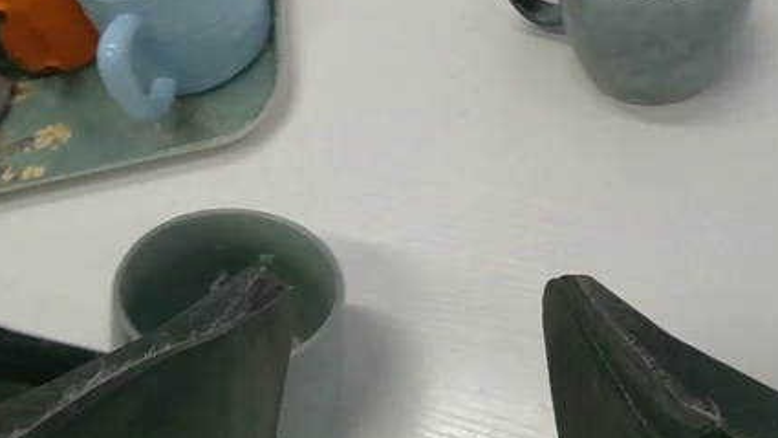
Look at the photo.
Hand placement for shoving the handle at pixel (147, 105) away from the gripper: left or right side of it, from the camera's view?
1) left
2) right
2
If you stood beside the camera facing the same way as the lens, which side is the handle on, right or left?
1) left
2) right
1
